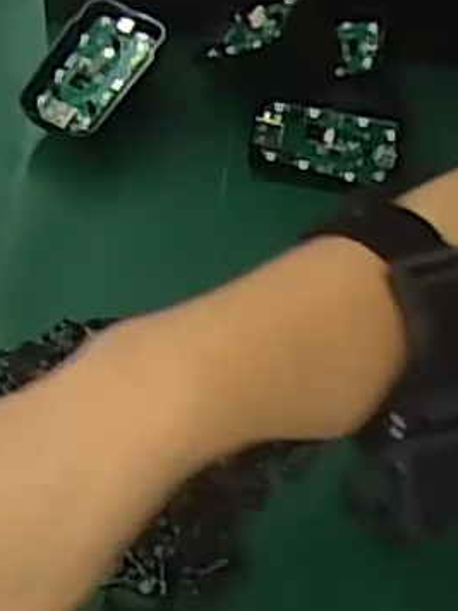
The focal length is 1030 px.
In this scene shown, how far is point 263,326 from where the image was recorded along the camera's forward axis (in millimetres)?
284

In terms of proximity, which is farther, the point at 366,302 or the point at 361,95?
the point at 361,95

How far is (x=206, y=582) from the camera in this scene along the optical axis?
1.183 ft

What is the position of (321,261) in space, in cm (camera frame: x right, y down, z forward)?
(2.7, -1.3, 30.4)

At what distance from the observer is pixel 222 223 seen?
0.467m

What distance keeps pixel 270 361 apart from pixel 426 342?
50mm

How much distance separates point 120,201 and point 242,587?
0.187 meters

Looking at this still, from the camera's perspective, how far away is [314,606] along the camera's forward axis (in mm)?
363

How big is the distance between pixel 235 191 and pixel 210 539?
6.74 inches

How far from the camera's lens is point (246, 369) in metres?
0.275

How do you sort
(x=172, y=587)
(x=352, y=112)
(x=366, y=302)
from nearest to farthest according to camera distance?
(x=366, y=302), (x=172, y=587), (x=352, y=112)

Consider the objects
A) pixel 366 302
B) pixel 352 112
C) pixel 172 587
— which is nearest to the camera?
pixel 366 302

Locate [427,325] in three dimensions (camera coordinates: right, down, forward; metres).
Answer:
(0.057, 0.006, 0.296)

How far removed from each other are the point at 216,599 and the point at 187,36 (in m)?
0.289

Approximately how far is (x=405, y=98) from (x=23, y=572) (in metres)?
0.308

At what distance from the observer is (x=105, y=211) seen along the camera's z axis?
0.466 meters

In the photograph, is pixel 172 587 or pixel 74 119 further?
pixel 74 119

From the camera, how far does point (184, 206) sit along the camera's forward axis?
18.36 inches

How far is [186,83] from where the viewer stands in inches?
19.22

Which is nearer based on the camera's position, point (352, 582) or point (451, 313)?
point (451, 313)

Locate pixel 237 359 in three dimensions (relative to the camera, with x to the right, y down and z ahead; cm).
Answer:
(0.2, 1.5, 27.5)

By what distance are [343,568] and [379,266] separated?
12.7 cm

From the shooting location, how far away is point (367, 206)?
31.2 centimetres
